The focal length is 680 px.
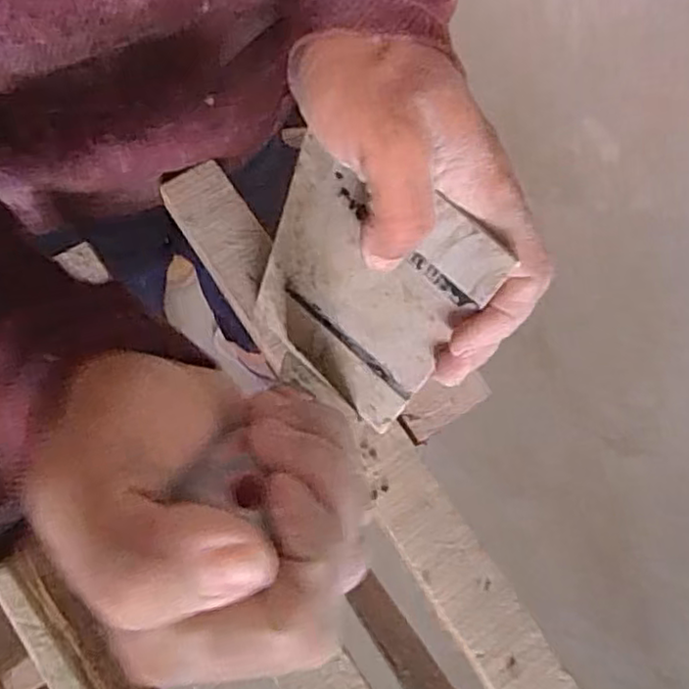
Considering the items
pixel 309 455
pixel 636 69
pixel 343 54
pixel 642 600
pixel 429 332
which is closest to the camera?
pixel 309 455

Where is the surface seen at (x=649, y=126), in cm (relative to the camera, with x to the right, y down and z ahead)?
(73.0, -52.2, 161.9)

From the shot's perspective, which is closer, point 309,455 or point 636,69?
point 309,455

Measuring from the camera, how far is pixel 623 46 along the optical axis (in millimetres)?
1643

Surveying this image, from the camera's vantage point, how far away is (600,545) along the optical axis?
46.32 inches

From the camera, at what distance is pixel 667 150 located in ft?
5.31

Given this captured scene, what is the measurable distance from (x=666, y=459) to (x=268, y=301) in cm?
112.8

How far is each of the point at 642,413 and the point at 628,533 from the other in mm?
242

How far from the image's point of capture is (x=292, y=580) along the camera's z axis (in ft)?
0.52

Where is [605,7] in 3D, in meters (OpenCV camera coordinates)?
(0.646, -0.835, 1.675)

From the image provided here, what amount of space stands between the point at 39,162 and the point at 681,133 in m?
1.66

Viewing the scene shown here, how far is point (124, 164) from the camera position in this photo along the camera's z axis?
363 mm

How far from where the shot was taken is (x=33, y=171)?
34.2 cm

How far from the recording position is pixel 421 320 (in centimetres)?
28.0

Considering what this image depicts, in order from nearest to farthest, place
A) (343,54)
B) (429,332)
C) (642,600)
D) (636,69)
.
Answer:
1. (343,54)
2. (429,332)
3. (642,600)
4. (636,69)

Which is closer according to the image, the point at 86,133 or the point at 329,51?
the point at 329,51

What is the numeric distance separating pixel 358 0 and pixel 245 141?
0.621 feet

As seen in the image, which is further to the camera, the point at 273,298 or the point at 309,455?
the point at 273,298

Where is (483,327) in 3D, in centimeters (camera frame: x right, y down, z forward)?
(5.2, -0.6, 25.2)

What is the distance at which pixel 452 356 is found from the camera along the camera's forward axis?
27.3 cm

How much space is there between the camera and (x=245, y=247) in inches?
15.04

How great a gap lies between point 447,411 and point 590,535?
0.95 m

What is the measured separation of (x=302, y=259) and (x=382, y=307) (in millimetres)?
46
